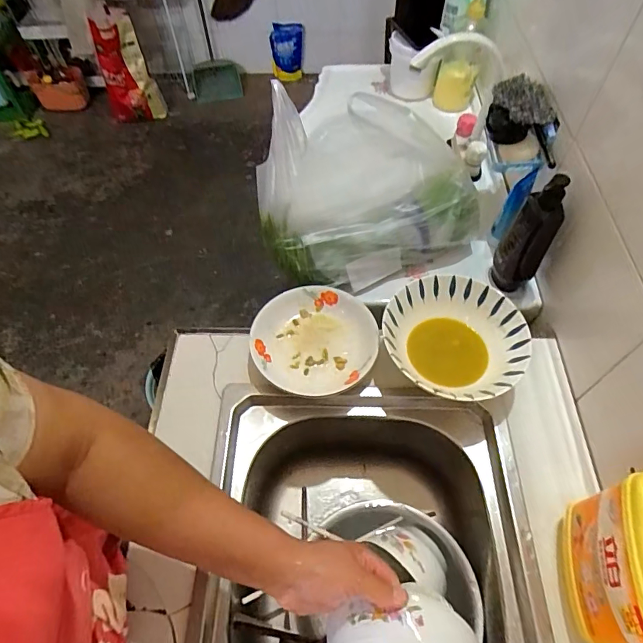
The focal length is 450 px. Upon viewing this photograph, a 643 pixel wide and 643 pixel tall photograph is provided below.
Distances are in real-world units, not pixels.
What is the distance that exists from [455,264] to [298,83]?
7.362ft

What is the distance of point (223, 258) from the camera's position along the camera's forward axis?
6.411 ft

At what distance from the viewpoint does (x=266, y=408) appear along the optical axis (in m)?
0.662

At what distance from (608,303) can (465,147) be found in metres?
0.437

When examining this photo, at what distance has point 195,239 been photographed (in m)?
1.915

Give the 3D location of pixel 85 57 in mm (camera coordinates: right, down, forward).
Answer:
(-1111, -1243, 2114)

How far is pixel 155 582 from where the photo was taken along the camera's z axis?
52.3cm

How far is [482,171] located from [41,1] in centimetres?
206.3

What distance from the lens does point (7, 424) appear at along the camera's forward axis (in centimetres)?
28.3

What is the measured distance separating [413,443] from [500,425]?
160 millimetres

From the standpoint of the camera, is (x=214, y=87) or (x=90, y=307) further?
(x=214, y=87)

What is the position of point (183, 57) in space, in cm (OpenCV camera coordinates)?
(-72.4, -138.1, 235.0)

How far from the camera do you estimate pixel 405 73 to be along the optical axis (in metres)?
1.088

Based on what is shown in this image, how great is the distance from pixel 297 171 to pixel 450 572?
59.6cm

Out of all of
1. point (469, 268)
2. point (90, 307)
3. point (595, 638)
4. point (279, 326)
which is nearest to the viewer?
point (595, 638)

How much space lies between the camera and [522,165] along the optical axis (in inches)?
29.01

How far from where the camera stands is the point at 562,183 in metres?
0.612

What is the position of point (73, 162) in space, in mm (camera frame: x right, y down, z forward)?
(-1176, -754, 2133)

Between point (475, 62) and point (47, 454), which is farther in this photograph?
point (475, 62)

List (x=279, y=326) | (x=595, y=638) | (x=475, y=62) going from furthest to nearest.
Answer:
(x=475, y=62), (x=279, y=326), (x=595, y=638)

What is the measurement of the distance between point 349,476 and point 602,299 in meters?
0.504

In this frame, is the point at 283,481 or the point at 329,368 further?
the point at 283,481

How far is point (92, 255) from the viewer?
6.202 ft
